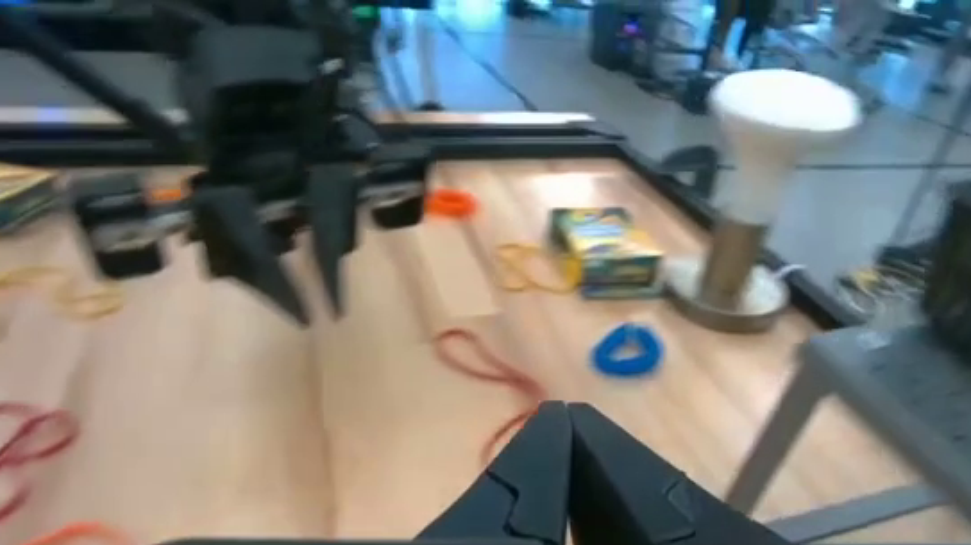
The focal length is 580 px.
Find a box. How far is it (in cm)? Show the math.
Pixel: (614, 252)
Edges: (560, 252), (660, 252)
Span in pixels = 660 - 560 = 100 px
Actual span ≈ 8.4 cm
Distance from the camera = focal length · actual span / span in pixels = 580 · 8.4 / 100 = 48.7 cm
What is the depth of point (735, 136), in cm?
38.7
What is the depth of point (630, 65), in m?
4.309
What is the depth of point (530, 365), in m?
0.393
